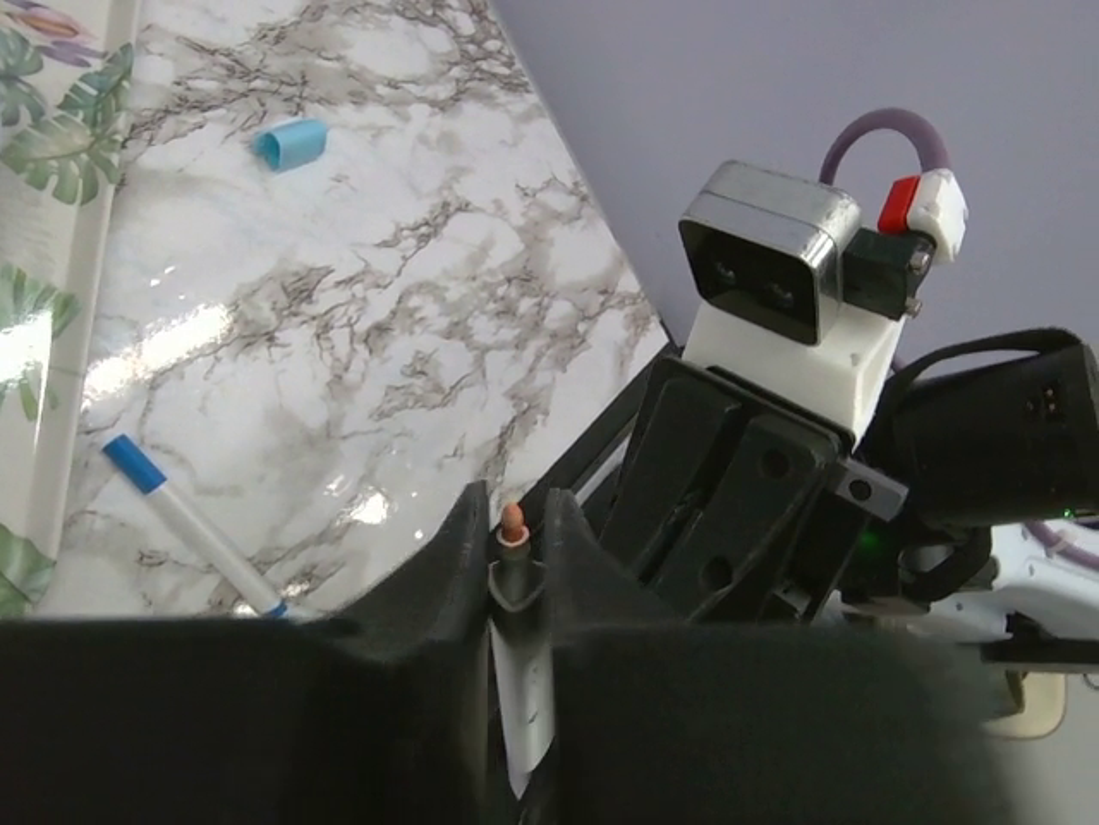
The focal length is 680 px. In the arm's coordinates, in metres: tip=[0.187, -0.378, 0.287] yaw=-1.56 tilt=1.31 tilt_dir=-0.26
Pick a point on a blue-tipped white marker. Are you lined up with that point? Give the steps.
Blue-tipped white marker: pixel (200, 533)
Going straight down, the gripper lands at: (164, 584)
Error right in the picture ≈ 0.009 m
Error up in the picture ≈ 0.025 m
Picture right, in the arm's axes = (cos(yaw), sin(yaw)) = (cos(-1.56), sin(-1.56)) = (0.011, -1.000)
Picture up, in the arm's axes = (-sin(yaw), cos(yaw)) = (1.000, 0.011)
Move = error right × picture right + error up × picture up = 0.009 × (0.011, -1.000) + 0.025 × (1.000, 0.011) = (0.025, -0.009) m
Goal = tip + move = (0.187, -0.378) + (0.025, -0.009) = (0.212, -0.387) m
Distance to move = √(0.025² + (-0.009)²) = 0.027 m
Lined up (within 0.02 m)? 0.027 ≥ 0.02, so no
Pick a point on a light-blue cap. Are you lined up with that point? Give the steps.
Light-blue cap: pixel (292, 145)
Going straight down, the gripper lands at: (164, 584)
Error right in the picture ≈ 0.020 m
Error up in the picture ≈ 0.261 m
Picture right, in the arm's axes = (cos(yaw), sin(yaw)) = (cos(-1.56), sin(-1.56)) = (0.011, -1.000)
Picture up, in the arm's axes = (-sin(yaw), cos(yaw)) = (1.000, 0.011)
Move = error right × picture right + error up × picture up = 0.020 × (0.011, -1.000) + 0.261 × (1.000, 0.011) = (0.261, -0.017) m
Goal = tip + move = (0.187, -0.378) + (0.261, -0.017) = (0.448, -0.395) m
Distance to move = √(0.261² + (-0.017)²) = 0.262 m
Lined up (within 0.02 m)? 0.262 ≥ 0.02, so no
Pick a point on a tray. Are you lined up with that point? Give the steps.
Tray: pixel (66, 50)
Going straight down, the gripper lands at: (164, 584)
Error right in the picture ≈ -0.093 m
Error up in the picture ≈ 0.262 m
Picture right, in the arm's axes = (cos(yaw), sin(yaw)) = (cos(-1.56), sin(-1.56)) = (0.011, -1.000)
Picture up, in the arm's axes = (-sin(yaw), cos(yaw)) = (1.000, 0.011)
Move = error right × picture right + error up × picture up = -0.093 × (0.011, -1.000) + 0.262 × (1.000, 0.011) = (0.261, 0.096) m
Goal = tip + move = (0.187, -0.378) + (0.261, 0.096) = (0.448, -0.282) m
Distance to move = √(0.261² + 0.096²) = 0.278 m
Lined up (within 0.02 m)? 0.278 ≥ 0.02, so no
